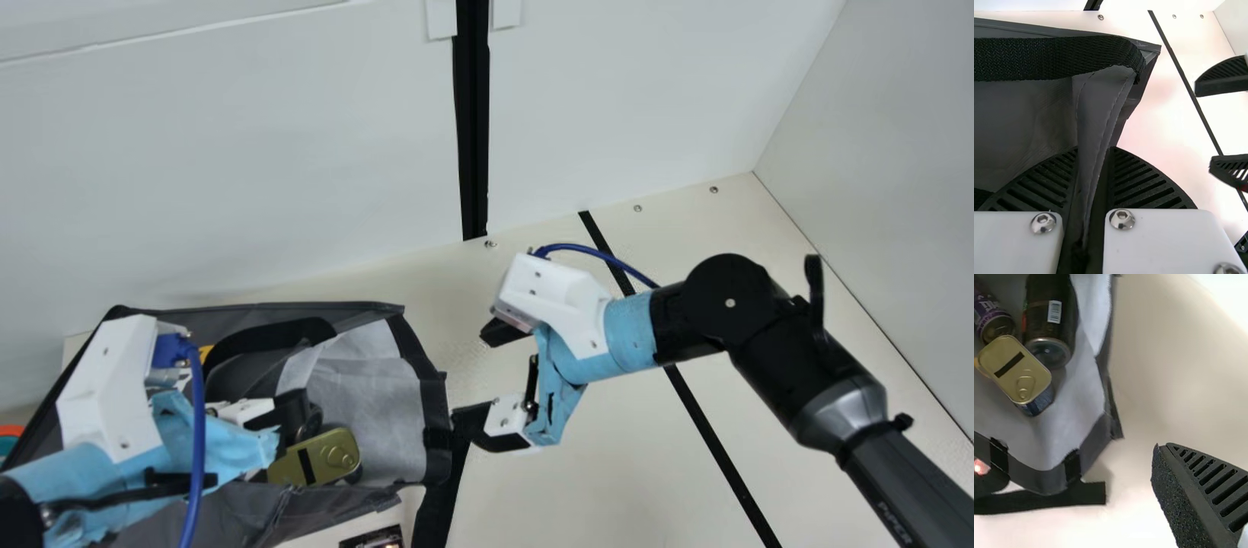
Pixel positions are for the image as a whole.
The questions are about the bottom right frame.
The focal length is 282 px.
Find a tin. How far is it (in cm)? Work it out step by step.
Location: (1016, 370)
Endpoints: (987, 344), (1049, 404)
Size in the image = √((1049 − 987)² + (404 − 344)²) = 86 px
Real size ≈ 11.0 cm
Distance from the camera = focal length × real size / size in the image = 282 × 11.0 / 86 = 36.1 cm
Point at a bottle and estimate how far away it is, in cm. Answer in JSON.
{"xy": [1051, 309], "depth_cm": 34.7}
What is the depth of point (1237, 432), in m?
0.321
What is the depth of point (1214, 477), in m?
0.087
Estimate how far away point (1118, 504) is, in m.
0.311
